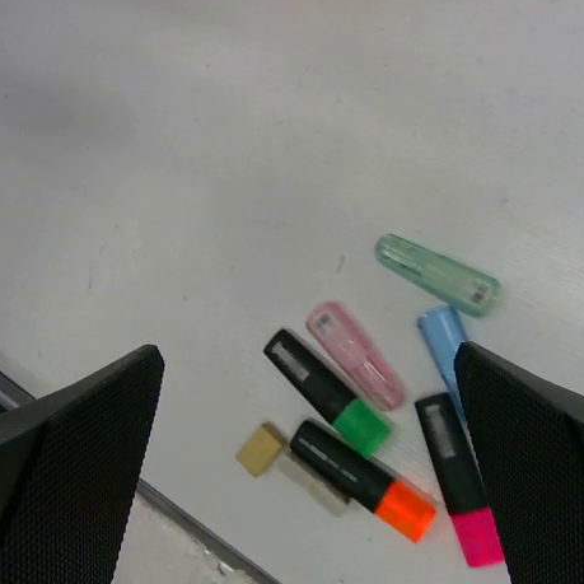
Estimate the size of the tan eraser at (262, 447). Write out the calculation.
Real size ~ 3.6 cm
Edge pixels: (244, 467), (279, 430)
Apparent size = sqrt((279 - 244)**2 + (467 - 430)**2) = 51 px
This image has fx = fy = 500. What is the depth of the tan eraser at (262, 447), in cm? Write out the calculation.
Depth = focal length * real size / apparent size = 500 * 3.6 / 51 = 35.3 cm
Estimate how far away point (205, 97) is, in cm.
40.3
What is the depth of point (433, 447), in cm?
31.6
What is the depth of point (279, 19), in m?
0.386
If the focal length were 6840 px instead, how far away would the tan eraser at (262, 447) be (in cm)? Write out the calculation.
Depth = focal length * real size / apparent size = 6840 * 3.6 / 51 = 482.8 cm
